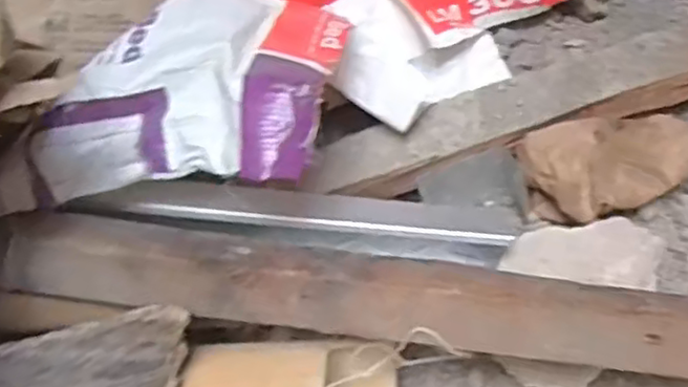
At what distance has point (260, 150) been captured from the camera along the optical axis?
1.332ft

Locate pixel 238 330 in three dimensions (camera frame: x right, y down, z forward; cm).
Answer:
(-7.3, 9.7, 53.0)

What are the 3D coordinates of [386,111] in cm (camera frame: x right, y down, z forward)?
(3.3, -6.2, 52.0)

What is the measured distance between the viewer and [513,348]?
38.6cm

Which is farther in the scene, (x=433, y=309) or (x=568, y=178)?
(x=568, y=178)

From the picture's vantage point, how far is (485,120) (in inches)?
21.02

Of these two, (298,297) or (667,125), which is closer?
(298,297)

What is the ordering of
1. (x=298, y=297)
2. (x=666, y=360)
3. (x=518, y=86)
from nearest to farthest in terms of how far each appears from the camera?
(x=666, y=360), (x=298, y=297), (x=518, y=86)

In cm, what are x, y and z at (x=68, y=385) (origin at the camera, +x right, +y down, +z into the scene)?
(-14.8, 10.2, 41.5)

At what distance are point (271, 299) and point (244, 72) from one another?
13.3cm

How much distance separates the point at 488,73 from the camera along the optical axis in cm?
60.0

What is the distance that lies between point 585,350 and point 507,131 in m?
0.215

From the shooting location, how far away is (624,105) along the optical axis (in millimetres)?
538

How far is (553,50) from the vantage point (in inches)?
24.25

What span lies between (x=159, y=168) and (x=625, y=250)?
0.307m

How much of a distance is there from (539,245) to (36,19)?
0.404 m

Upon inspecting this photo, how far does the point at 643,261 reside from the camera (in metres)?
0.459

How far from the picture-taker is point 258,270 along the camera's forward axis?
40.4 cm

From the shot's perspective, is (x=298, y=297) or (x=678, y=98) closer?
(x=298, y=297)

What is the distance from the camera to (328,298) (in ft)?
1.322

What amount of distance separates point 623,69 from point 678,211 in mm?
118

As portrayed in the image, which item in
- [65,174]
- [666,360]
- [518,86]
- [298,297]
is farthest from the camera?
[518,86]

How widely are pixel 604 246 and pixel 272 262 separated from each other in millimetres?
225
